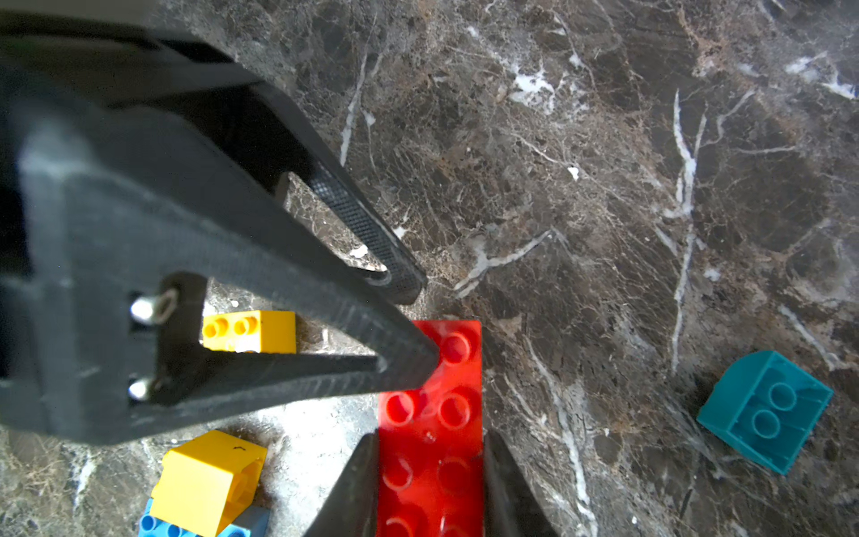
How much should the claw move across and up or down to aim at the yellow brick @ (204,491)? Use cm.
left by 11.7, then down by 7.7
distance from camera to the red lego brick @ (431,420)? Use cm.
8.7
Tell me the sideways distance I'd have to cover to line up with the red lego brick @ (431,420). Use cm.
right by 0.1
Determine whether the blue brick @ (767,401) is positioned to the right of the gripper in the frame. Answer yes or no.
Yes
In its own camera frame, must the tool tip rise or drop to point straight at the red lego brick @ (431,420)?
up
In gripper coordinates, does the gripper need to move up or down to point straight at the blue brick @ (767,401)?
down
